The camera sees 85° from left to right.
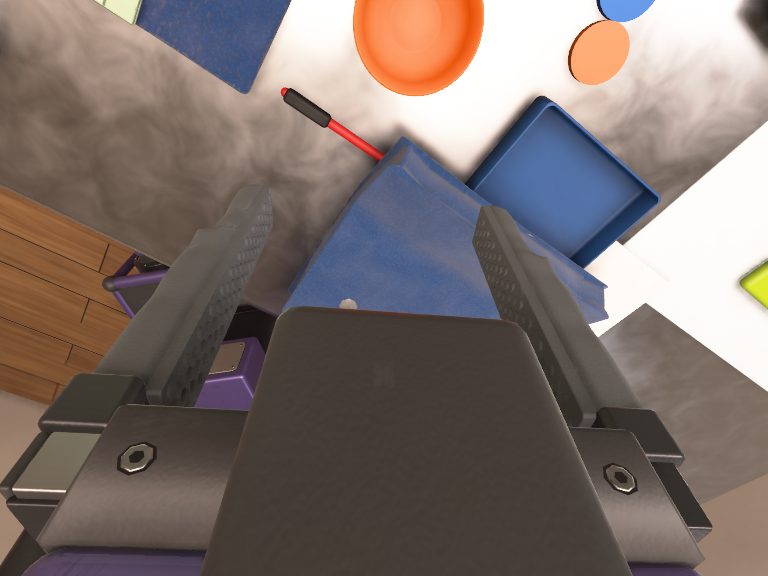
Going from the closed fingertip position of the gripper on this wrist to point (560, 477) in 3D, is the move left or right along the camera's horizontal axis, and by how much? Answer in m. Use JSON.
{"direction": "right", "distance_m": 0.018}

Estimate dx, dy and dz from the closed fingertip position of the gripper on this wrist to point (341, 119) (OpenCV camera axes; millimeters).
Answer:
(-41, -147, 269)

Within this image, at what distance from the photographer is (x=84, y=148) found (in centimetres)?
44.8

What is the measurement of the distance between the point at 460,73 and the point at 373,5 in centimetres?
9.6

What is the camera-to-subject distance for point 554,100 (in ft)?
1.40

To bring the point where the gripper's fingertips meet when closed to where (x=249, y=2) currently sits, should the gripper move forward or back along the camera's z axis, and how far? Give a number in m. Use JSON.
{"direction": "forward", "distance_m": 0.199}

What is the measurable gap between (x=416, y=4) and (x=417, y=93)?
0.251 feet

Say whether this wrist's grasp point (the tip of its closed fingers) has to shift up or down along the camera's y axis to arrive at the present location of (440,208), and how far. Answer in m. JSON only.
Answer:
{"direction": "up", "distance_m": 0.049}

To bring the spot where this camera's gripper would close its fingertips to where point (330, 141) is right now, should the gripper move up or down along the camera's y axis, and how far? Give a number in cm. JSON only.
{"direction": "up", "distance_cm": 12.8}

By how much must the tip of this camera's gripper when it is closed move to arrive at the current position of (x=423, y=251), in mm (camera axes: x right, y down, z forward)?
(48, -12, 304)

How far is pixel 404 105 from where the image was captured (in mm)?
428

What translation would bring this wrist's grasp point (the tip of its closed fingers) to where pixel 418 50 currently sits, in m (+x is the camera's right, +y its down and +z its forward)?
(0.036, -0.195, 0.227)

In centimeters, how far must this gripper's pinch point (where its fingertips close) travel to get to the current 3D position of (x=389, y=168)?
23.6

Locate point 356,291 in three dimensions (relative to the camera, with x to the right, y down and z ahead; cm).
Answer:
(-3.4, 0.4, 50.9)

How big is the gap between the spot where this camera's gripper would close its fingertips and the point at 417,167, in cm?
25.5

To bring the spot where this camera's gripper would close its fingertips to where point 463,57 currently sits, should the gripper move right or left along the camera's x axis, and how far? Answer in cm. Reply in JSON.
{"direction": "right", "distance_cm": 7.4}

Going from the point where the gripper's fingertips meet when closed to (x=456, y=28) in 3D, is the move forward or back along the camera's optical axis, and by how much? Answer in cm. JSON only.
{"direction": "forward", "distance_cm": 21.2}

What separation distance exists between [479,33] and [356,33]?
4.10 inches

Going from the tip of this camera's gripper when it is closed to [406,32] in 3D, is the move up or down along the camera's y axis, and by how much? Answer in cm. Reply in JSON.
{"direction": "up", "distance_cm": 20.7}

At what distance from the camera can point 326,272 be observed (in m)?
0.49
